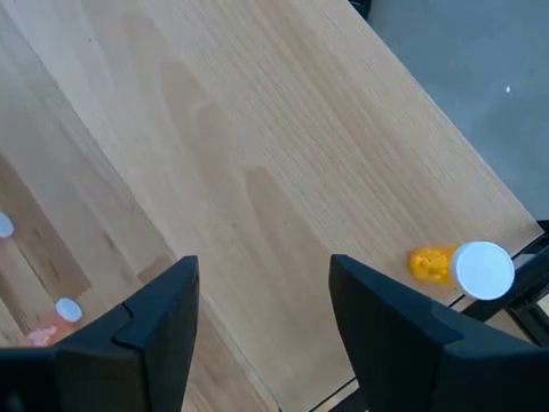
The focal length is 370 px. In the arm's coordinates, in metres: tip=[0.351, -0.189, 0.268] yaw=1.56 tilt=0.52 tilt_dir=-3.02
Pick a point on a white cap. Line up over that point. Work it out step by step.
White cap: at (483, 267)
Going straight down, the gripper lands at: (268, 269)
Offset right in the image ≈ 0.098 m
Offset up in the image ≈ 0.001 m
Image right, in the arm's axes = (cos(yaw), sin(yaw)) = (cos(1.56), sin(1.56)) = (0.011, 1.000)
Image up, in the arm's axes = (-sin(yaw), cos(yaw)) = (-1.000, 0.011)
Move = offset right × image right + offset up × image up = 0.098 × (0.011, 1.000) + 0.001 × (-1.000, 0.011) = (0.000, 0.098) m
Goal = tip + move = (0.351, -0.189) + (0.000, 0.098) = (0.351, -0.091) m
Distance to move = √(0.000² + 0.098²) = 0.098 m
Already lined up (within 0.02 m)? 0.098 ≥ 0.02, so no
